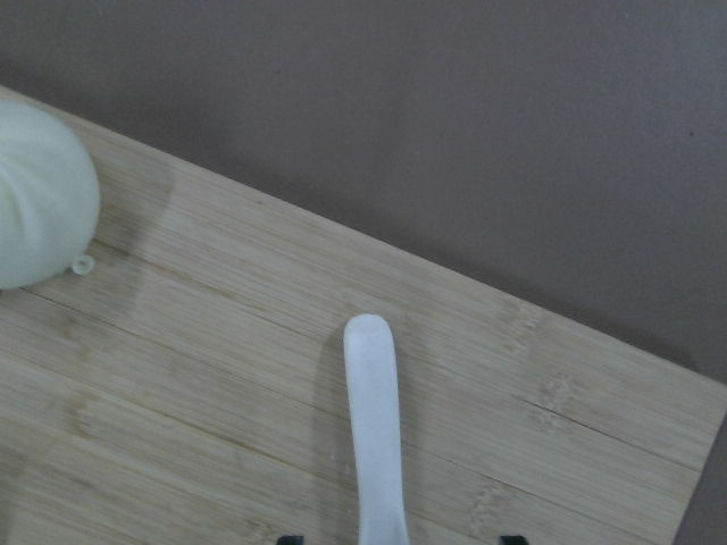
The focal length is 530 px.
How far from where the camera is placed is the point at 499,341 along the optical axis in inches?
7.63

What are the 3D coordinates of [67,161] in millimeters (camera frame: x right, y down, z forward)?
(-91, -35, 161)

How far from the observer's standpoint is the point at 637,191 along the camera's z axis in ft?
0.678

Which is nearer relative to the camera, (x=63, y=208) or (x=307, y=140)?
(x=63, y=208)

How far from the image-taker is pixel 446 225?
0.203 m

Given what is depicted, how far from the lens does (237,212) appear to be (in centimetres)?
18.8

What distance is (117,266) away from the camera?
0.186 m

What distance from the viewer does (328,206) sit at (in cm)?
20.1

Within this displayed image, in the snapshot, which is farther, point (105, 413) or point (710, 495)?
point (710, 495)

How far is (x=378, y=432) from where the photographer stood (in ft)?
0.579

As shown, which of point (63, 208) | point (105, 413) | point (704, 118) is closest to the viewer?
point (63, 208)

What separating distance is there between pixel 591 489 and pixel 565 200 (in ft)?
0.359

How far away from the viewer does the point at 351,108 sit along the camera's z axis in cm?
20.1

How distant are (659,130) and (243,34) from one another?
0.165 meters

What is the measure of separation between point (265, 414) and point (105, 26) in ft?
0.510

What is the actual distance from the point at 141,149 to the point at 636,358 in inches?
7.68

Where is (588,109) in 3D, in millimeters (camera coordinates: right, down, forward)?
(88, -65, 206)

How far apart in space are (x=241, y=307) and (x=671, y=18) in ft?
0.657

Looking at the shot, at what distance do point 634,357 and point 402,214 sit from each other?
0.333ft

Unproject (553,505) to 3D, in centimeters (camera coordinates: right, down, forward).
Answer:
(7.0, 8.5, 19.5)

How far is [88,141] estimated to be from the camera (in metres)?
0.185

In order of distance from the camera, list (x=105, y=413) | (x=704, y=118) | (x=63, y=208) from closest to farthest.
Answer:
(x=63, y=208) → (x=105, y=413) → (x=704, y=118)
